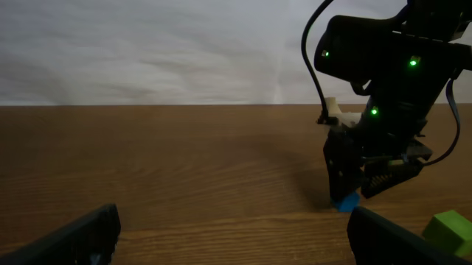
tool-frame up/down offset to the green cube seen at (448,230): Down 0.101 meters.
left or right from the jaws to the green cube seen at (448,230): Right.
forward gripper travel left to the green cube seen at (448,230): 0.095 meters.
